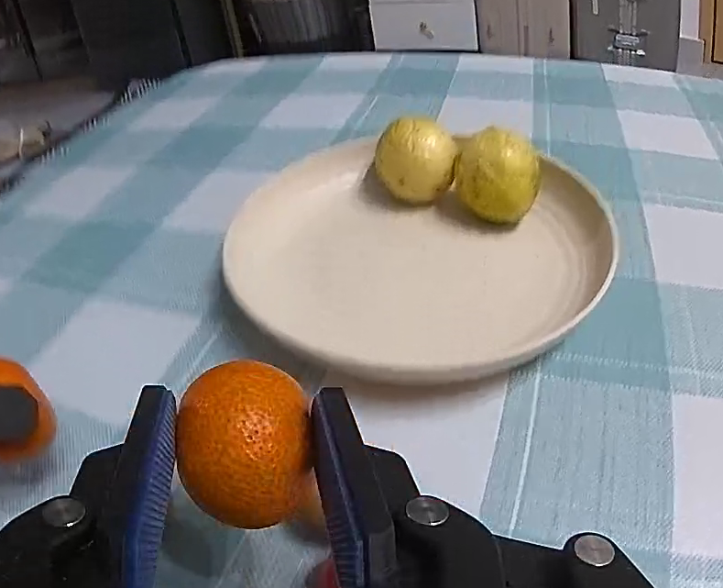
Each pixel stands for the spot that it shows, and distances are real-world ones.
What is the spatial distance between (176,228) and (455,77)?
306mm

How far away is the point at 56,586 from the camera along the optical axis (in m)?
0.059

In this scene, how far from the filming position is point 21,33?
210.7 cm

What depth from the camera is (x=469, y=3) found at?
153.3cm

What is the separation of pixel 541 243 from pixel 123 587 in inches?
10.36

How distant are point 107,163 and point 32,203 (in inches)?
2.95

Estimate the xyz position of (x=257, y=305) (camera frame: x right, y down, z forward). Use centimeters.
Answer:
(-4.8, 0.5, 25.8)

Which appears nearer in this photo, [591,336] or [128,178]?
[591,336]

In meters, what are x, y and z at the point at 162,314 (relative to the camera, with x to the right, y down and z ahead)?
(-0.103, 0.011, 0.280)

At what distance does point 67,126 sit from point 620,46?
1954mm

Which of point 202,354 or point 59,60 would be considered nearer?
point 202,354

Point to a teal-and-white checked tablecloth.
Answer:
[718,460]

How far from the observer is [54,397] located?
238 millimetres

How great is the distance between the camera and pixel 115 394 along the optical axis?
9.34 inches

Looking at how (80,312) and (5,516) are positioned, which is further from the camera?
(80,312)

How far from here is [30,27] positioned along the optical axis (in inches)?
81.60

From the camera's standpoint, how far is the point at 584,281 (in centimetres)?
25.5

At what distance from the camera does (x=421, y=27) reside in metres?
1.628

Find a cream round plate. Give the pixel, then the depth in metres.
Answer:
(399, 313), 0.261 metres
